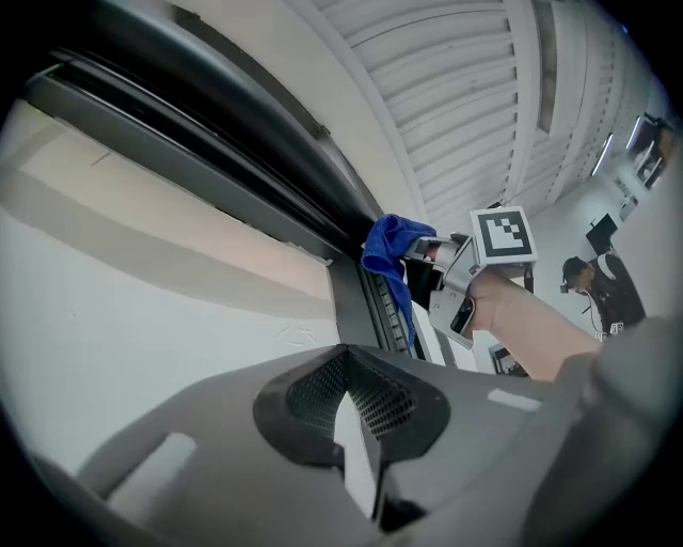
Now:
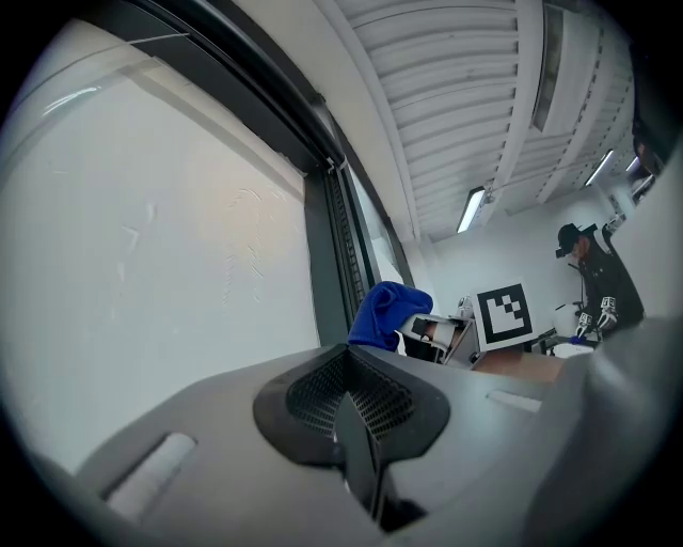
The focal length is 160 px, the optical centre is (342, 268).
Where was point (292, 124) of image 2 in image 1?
[305, 210]
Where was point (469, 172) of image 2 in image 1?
[480, 187]
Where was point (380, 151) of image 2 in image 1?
[392, 180]
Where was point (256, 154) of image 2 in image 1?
[247, 273]
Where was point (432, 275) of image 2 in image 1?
hidden
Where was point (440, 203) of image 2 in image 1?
[454, 222]
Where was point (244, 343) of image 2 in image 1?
out of view
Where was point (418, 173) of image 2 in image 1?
[431, 196]
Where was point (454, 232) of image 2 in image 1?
hidden
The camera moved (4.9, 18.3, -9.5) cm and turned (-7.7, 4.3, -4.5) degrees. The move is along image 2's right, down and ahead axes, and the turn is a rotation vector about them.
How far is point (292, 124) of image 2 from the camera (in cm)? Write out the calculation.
Same point in image 1: (305, 210)
Lens distortion: too large to triangulate
Depth ≈ 22.3 cm
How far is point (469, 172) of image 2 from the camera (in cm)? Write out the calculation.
Same point in image 1: (480, 187)
Lens distortion: too large to triangulate
Depth ≈ 163.0 cm
